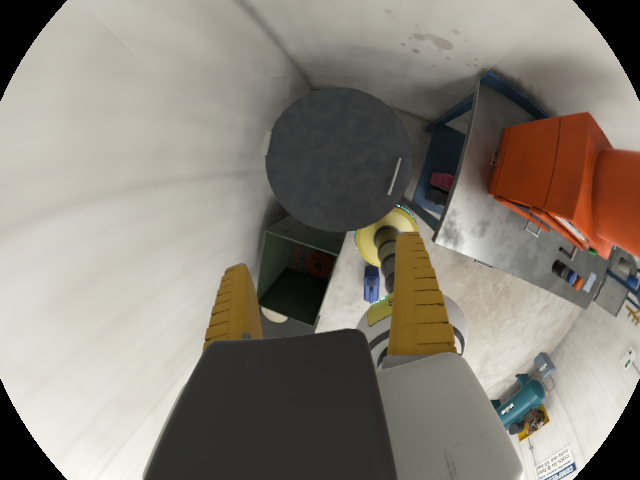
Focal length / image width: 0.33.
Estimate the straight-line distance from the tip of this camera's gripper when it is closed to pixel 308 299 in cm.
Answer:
147.1

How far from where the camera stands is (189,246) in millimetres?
736

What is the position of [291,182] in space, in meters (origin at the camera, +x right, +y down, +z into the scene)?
(-0.110, -0.223, 0.788)

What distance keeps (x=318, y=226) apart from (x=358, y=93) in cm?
53.7

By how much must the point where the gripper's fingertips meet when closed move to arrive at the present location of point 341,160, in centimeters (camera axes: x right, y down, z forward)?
(7.6, -30.7, 55.3)

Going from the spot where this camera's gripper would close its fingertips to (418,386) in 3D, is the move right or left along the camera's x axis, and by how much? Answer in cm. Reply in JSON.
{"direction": "right", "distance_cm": 2.0}

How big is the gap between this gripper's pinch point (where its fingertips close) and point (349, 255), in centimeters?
162.4

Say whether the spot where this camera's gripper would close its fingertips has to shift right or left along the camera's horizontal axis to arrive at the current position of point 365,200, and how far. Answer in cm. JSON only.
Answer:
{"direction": "right", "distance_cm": 16.5}

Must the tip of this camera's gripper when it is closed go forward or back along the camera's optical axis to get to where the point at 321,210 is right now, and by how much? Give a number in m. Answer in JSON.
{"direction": "forward", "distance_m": 0.630}

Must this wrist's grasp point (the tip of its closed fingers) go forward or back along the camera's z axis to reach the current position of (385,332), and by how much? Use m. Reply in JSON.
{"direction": "forward", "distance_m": 0.265}

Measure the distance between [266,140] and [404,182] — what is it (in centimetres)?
55.1

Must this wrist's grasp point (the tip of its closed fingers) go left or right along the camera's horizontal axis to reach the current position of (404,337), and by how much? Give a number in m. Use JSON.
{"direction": "right", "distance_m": 0.027}

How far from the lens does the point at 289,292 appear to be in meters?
1.59

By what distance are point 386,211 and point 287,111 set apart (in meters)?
0.54

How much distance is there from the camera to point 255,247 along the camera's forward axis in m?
1.43

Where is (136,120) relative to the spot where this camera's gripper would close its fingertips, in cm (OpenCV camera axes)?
(-46.8, -32.3, 15.7)

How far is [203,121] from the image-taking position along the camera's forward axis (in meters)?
0.57

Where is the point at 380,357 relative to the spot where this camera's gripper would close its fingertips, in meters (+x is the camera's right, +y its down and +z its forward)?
(0.138, 0.252, 0.250)

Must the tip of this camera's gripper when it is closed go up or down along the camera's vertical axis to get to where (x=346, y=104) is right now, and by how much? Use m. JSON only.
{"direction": "up", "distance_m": 0.510}

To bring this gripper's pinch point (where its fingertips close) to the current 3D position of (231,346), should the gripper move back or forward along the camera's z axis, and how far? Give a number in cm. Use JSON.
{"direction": "back", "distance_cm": 13.6}
